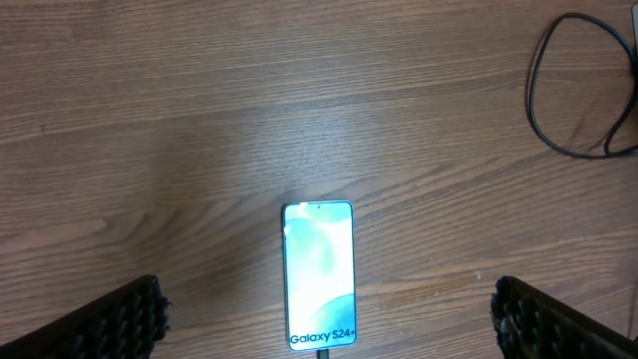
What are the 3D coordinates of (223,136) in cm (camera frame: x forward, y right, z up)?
(33.3, -9.9, 4.5)

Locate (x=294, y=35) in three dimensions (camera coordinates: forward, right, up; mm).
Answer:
(347, -27, 155)

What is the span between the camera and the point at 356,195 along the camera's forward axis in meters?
0.36

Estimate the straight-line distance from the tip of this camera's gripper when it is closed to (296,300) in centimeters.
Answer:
26.2

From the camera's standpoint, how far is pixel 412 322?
374mm

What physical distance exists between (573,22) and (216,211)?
50.0 centimetres

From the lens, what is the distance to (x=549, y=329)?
0.07m

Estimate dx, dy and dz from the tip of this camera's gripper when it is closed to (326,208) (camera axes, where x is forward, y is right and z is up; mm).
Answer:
(248, 8, 3)

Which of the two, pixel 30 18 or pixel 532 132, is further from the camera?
pixel 532 132

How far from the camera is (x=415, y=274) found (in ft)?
1.23

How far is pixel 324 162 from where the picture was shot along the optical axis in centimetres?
35.3

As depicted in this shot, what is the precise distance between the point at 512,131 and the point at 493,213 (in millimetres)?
105

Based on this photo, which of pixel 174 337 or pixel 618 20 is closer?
pixel 174 337

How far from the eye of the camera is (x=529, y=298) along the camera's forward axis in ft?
0.25

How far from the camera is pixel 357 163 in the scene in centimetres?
36.0

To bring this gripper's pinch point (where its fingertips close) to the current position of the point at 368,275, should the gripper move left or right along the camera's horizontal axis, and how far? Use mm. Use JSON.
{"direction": "right", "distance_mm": 55}

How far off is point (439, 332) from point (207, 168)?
323mm

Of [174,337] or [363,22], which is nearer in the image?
[174,337]

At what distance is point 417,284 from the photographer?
37.4 cm

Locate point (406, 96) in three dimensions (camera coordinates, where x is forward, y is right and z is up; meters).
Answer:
(0.371, 0.099, 0.096)

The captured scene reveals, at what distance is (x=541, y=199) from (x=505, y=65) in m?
0.17

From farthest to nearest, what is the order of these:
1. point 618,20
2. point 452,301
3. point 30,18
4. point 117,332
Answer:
point 618,20
point 452,301
point 30,18
point 117,332

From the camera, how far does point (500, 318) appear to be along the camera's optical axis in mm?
90

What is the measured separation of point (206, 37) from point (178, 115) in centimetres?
8.5

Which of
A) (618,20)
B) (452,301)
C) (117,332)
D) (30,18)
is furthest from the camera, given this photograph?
(618,20)

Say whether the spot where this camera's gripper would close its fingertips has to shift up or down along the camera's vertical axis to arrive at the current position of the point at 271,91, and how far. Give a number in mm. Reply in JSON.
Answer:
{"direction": "up", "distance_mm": 127}

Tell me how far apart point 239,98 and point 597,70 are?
46.0 centimetres
